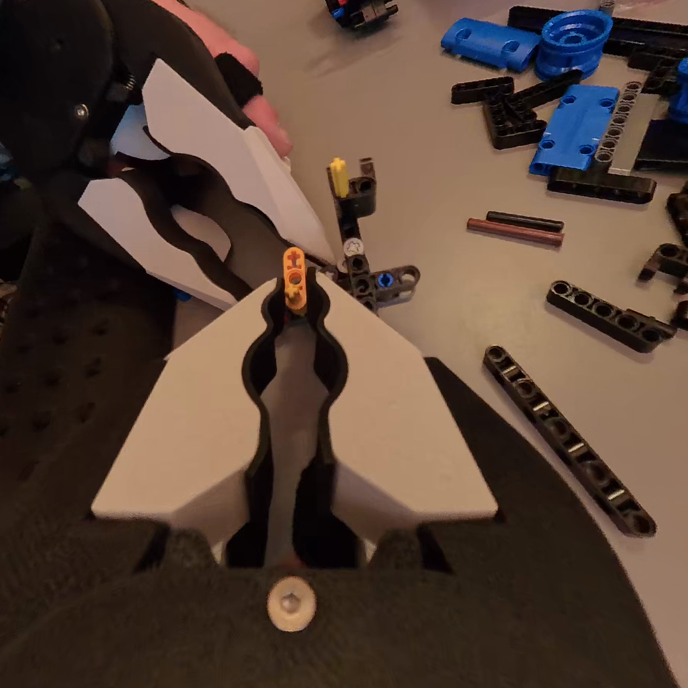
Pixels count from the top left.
<question>What's the camera depth reading for the point at (92,84)?
A. 68 millimetres B. 138 millimetres C. 34 millimetres D. 279 millimetres</question>
<answer>B</answer>
<question>What's the depth of the point at (452,418) in this frame?
A. 139 millimetres B. 84 millimetres</question>
<answer>B</answer>
<question>Find which of the point at (223,412) and the point at (328,547) lies farther from the camera.
A. the point at (328,547) B. the point at (223,412)</question>
<answer>A</answer>
<question>Can you estimate how far the point at (171,215) is from the point at (328,547)?
A. 705 millimetres B. 328 millimetres C. 71 millimetres D. 153 millimetres</question>
<answer>D</answer>
<question>Estimate the real-world distance between the point at (223,412) and the point at (92,84).
A. 144 millimetres B. 312 millimetres</question>
<answer>A</answer>
<question>Estimate the distance between the camera and the point at (171,215).
A. 103 millimetres B. 306 millimetres C. 178 millimetres</question>
<answer>C</answer>
